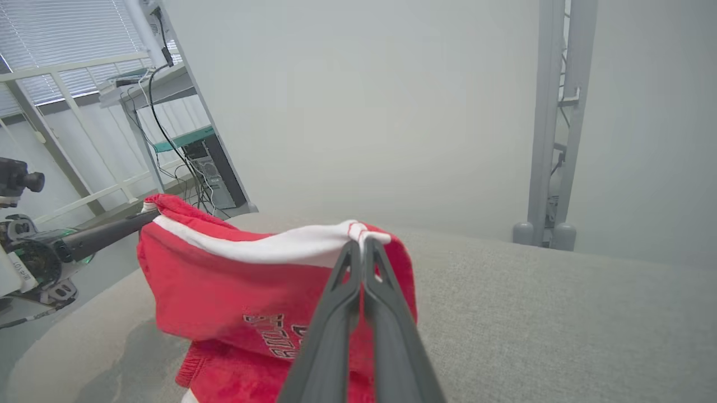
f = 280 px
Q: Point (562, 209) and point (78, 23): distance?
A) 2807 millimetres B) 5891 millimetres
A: A
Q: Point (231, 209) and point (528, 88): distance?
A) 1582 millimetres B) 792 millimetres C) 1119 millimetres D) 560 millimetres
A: A
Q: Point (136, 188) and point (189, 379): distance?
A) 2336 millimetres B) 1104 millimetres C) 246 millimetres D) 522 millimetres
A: A
